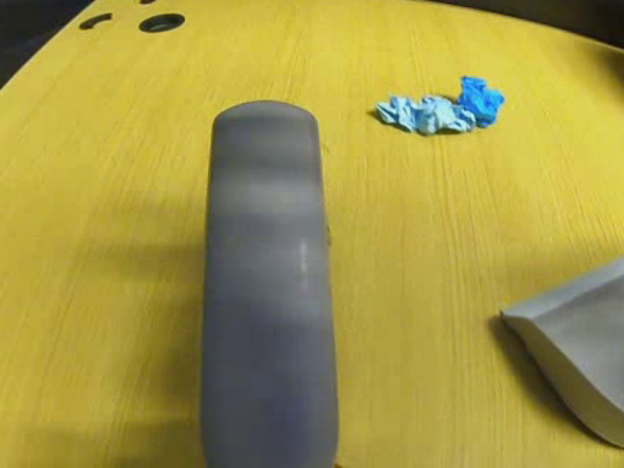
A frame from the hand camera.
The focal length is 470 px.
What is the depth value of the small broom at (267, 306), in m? 0.111 m
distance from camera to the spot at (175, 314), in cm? 24.6 cm
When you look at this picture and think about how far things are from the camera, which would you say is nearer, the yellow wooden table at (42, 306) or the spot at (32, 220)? the yellow wooden table at (42, 306)
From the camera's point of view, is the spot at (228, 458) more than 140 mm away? no
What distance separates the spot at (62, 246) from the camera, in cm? 26.9 cm
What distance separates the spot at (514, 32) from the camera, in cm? 50.1 cm
